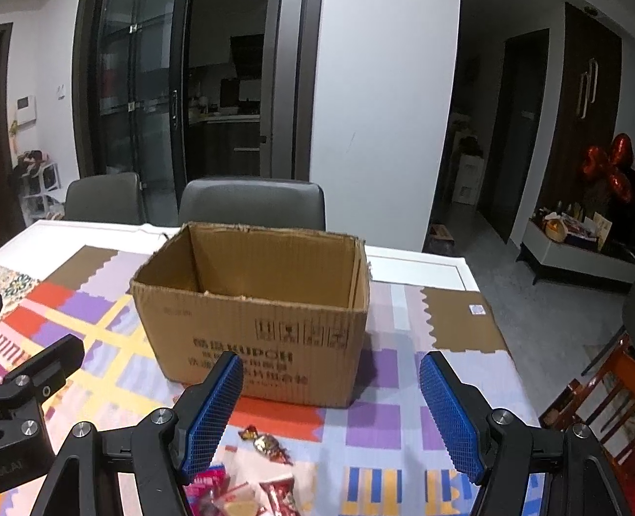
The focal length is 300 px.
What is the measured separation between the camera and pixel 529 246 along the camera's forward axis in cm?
197.6

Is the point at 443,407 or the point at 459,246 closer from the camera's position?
the point at 443,407

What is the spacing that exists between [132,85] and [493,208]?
132.46 inches

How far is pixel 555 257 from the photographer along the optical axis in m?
1.714

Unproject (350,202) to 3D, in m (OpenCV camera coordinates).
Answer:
(0.158, -0.266, 1.424)

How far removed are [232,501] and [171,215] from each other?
1.843 m

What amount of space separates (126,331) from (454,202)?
3584mm

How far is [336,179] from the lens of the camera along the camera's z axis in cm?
137.7

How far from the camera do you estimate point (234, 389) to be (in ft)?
0.351

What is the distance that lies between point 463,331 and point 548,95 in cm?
249.2

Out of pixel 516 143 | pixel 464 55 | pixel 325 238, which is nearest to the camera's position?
pixel 325 238

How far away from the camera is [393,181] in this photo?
1.343m

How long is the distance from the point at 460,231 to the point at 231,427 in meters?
2.763

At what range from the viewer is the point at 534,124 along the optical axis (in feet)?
6.355

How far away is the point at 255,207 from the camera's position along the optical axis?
2.356ft

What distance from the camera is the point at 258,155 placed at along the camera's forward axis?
335.4cm

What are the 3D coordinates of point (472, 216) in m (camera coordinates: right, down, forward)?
(1.692, -0.471, 2.982)

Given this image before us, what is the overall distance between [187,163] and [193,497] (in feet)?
5.560

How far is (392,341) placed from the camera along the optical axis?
1.379ft

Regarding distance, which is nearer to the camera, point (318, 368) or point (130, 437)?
point (130, 437)

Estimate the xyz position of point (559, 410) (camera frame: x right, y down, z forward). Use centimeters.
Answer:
(42.3, 26.3, 35.2)

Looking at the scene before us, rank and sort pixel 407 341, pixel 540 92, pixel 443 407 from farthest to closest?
pixel 540 92 > pixel 407 341 > pixel 443 407

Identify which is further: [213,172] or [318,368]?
[213,172]
